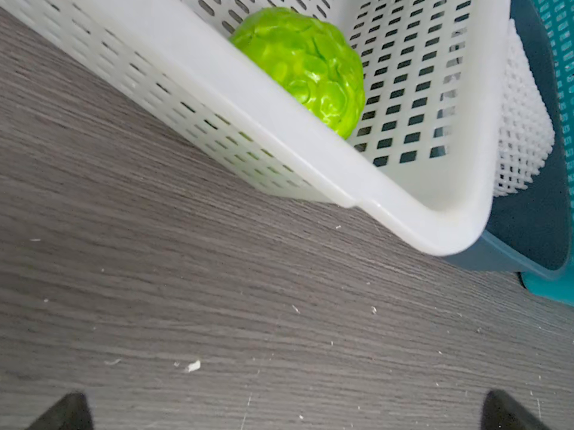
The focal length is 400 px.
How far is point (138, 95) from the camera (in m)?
0.17
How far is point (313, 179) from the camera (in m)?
0.10
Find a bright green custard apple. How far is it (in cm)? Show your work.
Location: (293, 45)
Endpoints: (257, 12), (363, 105)
Size in the image = sqrt((363 - 257)^2 + (105 - 12)^2) = 141 px
True size ≈ 6.0 cm
Depth = focal length * true size / size in the image = 400 * 6.0 / 141 = 17.0 cm
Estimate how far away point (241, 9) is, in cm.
23.8
